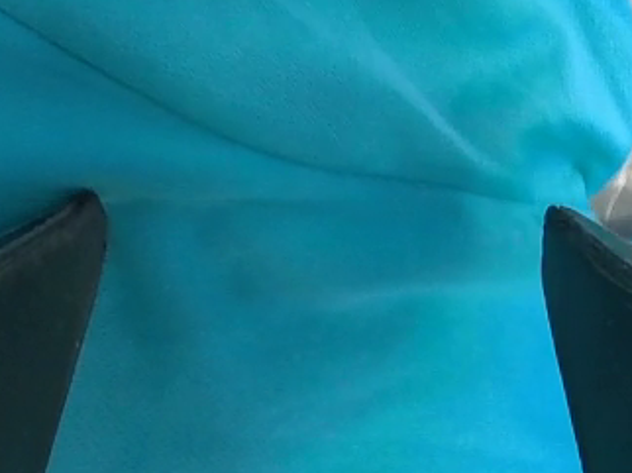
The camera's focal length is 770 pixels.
How far into the scene is the cloth @ (309,14), counting from the camera? around 7 inches
